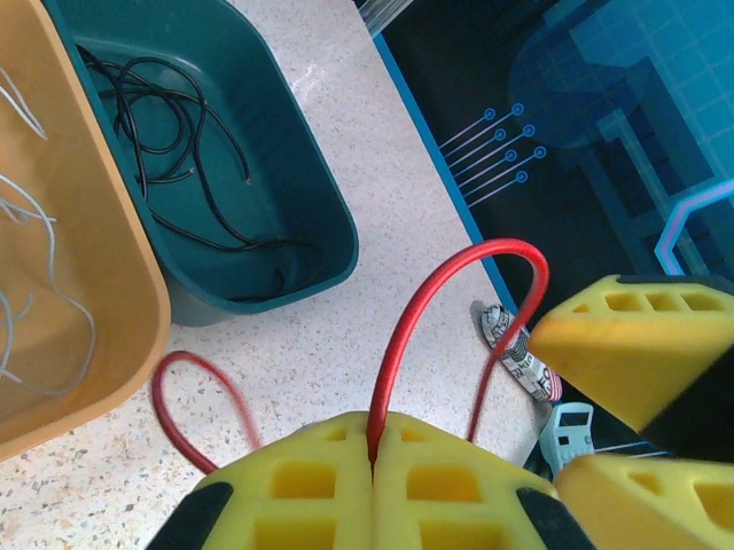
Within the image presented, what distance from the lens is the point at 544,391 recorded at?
574mm

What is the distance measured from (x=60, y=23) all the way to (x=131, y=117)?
0.205 feet

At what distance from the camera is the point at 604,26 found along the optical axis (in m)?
0.58

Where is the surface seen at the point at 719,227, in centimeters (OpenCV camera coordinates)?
(43.8, -5.8, 54.9)

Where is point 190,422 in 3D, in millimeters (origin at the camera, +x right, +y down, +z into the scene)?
(-104, 87, 262)

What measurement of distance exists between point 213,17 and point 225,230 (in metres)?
0.17

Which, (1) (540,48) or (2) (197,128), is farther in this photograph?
(1) (540,48)

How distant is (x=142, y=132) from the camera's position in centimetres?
31.3

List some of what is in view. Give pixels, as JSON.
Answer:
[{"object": "red cable", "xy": [396, 344]}]

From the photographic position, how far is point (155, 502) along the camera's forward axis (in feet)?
0.76

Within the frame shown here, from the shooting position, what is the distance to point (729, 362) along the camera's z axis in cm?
14.0

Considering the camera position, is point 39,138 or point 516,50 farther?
point 516,50

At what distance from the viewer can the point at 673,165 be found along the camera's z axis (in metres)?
0.56

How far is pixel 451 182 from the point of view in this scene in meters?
0.73

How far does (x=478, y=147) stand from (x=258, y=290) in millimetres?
500

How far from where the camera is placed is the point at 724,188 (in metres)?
0.54

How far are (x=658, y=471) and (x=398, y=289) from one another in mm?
381
